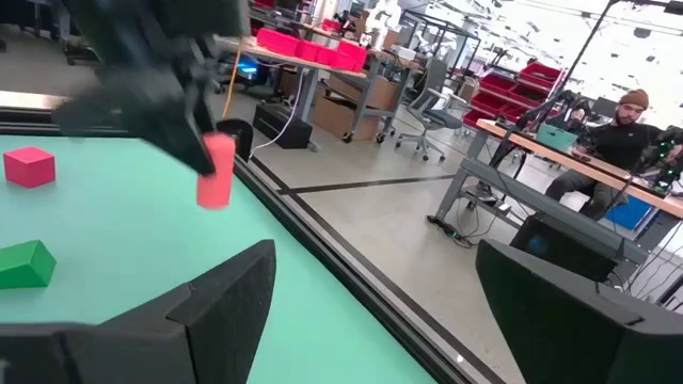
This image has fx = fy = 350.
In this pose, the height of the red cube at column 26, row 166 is 2.9 cm.
